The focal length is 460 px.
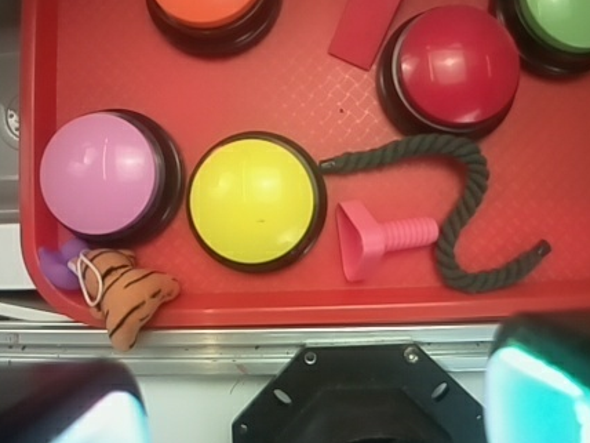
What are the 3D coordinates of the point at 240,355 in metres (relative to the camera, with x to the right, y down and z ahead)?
(-0.033, 0.081, 0.278)

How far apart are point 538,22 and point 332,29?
126 millimetres

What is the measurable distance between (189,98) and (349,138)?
0.346 ft

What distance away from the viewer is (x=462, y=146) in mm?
264

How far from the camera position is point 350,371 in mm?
261

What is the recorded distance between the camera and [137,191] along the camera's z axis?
26.4 cm

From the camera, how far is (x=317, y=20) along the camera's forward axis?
0.961 ft

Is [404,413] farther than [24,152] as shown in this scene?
No

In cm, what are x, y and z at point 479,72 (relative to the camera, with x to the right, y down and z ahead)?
(10.4, -8.5, 25.1)

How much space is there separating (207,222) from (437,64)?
15.7 cm

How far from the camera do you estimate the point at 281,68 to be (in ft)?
0.959

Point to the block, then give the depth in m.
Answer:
(370, 15), 0.282 m

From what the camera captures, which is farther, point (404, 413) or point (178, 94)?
point (178, 94)

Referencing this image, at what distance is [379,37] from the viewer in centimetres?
28.3

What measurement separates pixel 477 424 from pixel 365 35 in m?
0.244

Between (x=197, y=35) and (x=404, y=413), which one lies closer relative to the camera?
(x=404, y=413)

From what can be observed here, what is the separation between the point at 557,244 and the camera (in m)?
0.283

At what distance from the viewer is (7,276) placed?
0.295 metres
